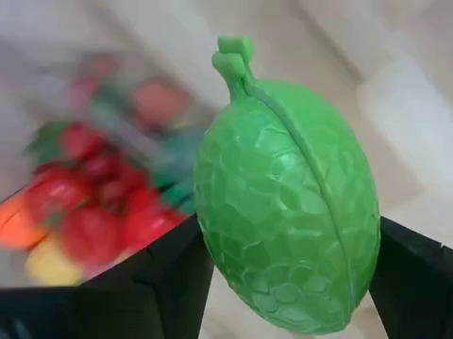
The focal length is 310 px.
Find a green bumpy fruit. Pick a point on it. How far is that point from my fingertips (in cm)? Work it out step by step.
Where the fingertips would meet: pixel (292, 220), depth ≈ 10.9 cm
Green bumpy fruit: pixel (286, 203), depth ≈ 6.6 cm
Forward = object depth - fingertip depth = 6.6 - 10.9 = -4.3 cm
Right of the fingertips ≈ -0.5 cm
Down from the fingertips ≈ -1.1 cm
Total distance = √(forward² + right² + down²) = √((-4.3)² + (-0.5)² + (-1.1)²) = 4.5 cm
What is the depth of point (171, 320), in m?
0.06
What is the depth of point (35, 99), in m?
0.26
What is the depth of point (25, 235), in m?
0.27
